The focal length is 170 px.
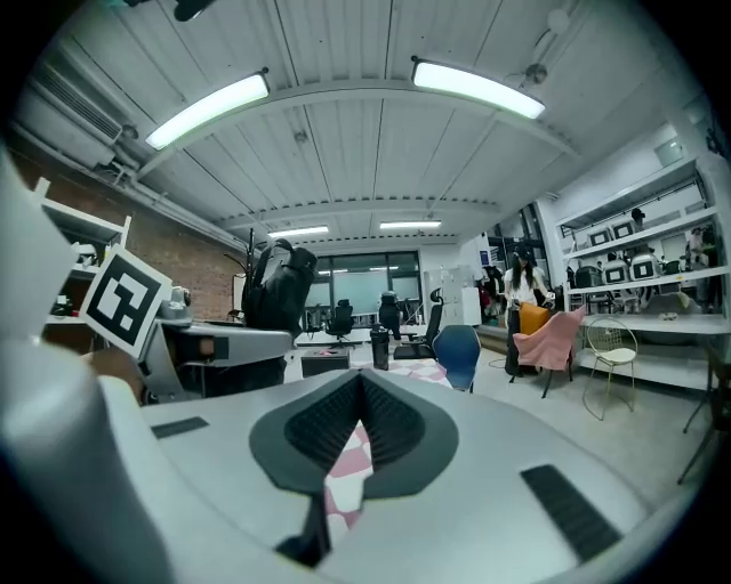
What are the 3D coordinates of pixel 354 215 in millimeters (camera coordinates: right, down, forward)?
(-208, -1491, 3367)

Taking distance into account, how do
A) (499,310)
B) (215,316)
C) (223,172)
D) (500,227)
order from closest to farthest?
(223,172) → (215,316) → (499,310) → (500,227)

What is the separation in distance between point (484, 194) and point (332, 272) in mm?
3919

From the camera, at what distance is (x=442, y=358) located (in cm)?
149.8

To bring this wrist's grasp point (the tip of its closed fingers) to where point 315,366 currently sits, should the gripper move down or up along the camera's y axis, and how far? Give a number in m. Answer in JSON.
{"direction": "down", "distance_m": 0.285}

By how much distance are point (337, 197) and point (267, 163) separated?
49.61 inches

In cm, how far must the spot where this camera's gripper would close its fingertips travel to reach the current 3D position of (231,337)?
10.7

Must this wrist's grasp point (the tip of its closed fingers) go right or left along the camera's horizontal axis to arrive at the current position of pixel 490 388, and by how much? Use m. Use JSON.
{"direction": "right", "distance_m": 1.475}

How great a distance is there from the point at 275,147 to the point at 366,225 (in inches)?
101.59

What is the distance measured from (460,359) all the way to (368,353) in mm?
2474

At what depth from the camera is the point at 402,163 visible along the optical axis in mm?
2011

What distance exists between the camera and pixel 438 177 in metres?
2.271

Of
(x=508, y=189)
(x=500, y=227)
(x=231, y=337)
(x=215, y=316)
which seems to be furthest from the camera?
(x=500, y=227)

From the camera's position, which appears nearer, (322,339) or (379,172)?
(379,172)

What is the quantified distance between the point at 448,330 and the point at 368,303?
121.06 inches

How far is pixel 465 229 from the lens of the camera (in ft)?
13.684

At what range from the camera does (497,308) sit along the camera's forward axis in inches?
168.78

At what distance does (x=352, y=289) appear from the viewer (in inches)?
180.67

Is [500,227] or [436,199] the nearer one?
[436,199]

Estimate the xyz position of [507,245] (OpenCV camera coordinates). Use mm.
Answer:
(4960, -1457, 4894)

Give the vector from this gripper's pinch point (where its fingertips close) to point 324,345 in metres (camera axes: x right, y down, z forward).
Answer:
(-1.043, 1.463, 4.243)

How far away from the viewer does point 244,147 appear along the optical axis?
4.606ft

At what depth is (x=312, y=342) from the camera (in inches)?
172.60

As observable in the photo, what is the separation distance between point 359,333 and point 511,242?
5991 millimetres

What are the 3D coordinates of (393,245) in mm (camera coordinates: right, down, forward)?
(784, -1149, 4605)

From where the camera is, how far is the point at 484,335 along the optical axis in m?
3.359

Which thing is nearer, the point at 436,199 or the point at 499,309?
the point at 436,199
